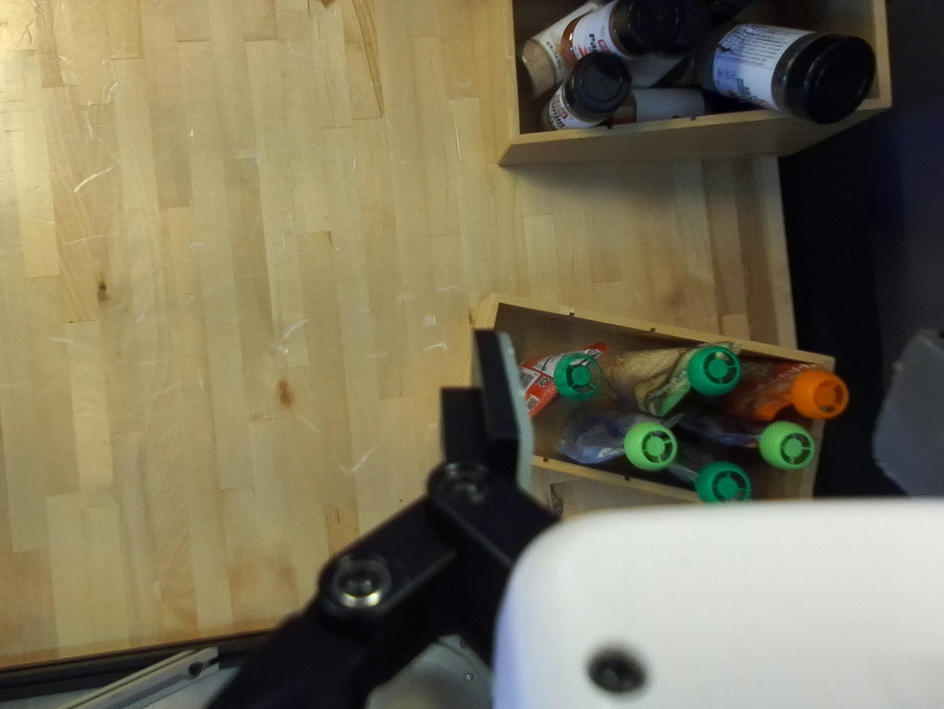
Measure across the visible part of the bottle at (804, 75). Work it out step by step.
Real size ≈ 12.8 cm
Endpoints: (696, 62), (871, 84)
Size in the image = √((871 − 696)² + (84 − 62)²) = 176 px
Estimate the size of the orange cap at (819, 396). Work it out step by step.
Real size ≈ 3.2 cm
Endpoints: (819, 369), (819, 418)
Size in the image = 418 − 369 = 49 px
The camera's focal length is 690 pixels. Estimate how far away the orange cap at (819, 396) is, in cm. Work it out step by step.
Distance = focal length × real size ÷ size in the image = 690 × 3.2 ÷ 49 = 45.1 cm
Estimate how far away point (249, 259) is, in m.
0.589
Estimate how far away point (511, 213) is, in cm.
60.9
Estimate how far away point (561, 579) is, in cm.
8.3
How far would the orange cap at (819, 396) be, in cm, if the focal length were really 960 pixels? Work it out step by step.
Distance = focal length × real size ÷ size in the image = 960 × 3.2 ÷ 49 = 62.7 cm
